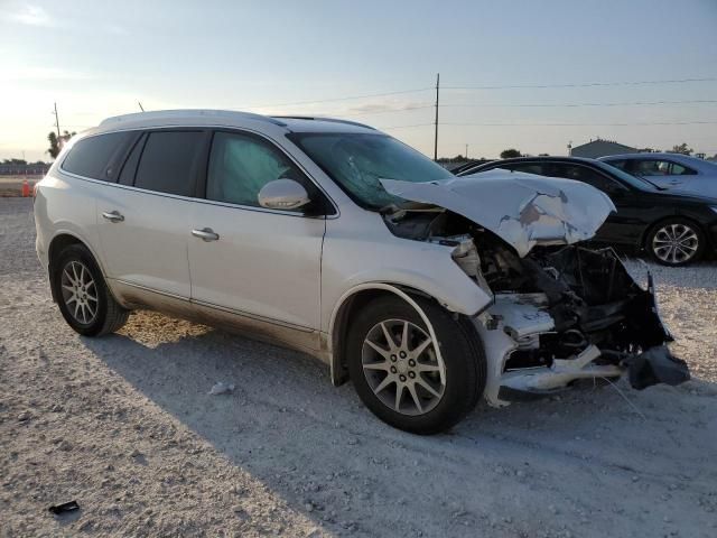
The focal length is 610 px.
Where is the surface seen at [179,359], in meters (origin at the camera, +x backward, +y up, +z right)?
(-4.87, -0.73, -1.44)

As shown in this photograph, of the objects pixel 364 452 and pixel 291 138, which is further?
pixel 291 138

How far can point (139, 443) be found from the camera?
11.4 ft

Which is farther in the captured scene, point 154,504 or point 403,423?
point 403,423

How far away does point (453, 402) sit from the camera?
130 inches

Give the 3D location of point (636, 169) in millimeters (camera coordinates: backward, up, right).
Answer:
(-11930, 1955, 5488)

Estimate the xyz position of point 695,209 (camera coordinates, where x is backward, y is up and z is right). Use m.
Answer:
(-8.48, 0.84, 4.72)

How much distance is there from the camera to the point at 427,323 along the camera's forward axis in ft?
10.9

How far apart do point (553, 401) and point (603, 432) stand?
1.52 ft

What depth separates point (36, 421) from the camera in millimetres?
3734

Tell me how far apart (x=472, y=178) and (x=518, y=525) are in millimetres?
2131

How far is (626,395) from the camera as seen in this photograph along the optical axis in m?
4.14

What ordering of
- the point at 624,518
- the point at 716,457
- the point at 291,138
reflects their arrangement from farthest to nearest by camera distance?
the point at 291,138 → the point at 716,457 → the point at 624,518

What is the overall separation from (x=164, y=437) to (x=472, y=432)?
1.83m

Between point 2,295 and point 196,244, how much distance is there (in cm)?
403

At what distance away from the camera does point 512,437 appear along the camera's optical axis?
3.59 m

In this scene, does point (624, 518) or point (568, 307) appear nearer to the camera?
point (624, 518)

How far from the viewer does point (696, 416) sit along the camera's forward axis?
149 inches

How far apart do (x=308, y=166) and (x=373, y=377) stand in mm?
1389

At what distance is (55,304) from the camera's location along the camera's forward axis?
598 cm

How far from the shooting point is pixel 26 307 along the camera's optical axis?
20.9 ft

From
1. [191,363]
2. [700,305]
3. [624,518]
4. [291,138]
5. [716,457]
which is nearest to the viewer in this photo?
[624,518]

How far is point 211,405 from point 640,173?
1062cm
